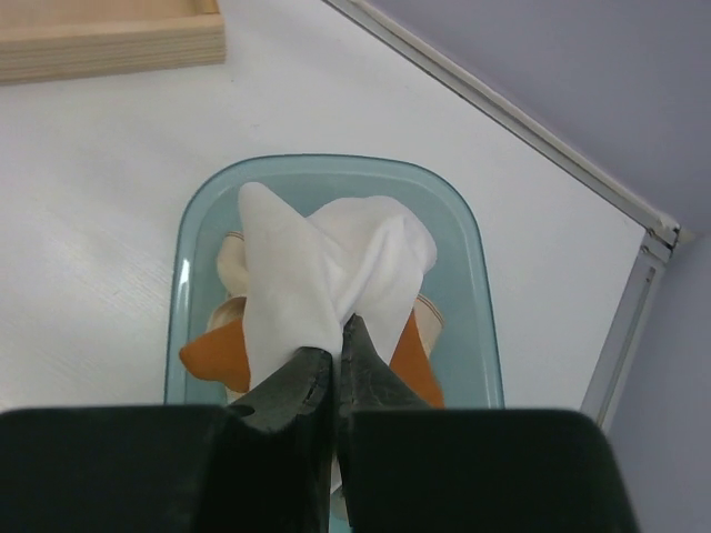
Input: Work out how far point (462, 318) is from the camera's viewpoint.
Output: 0.385 m
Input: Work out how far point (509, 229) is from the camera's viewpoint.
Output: 0.505 m
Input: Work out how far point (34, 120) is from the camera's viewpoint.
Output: 0.413 m
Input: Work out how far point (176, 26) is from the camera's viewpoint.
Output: 0.417 m
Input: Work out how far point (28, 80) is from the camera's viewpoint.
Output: 0.417 m
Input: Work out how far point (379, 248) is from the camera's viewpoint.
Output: 0.157 m
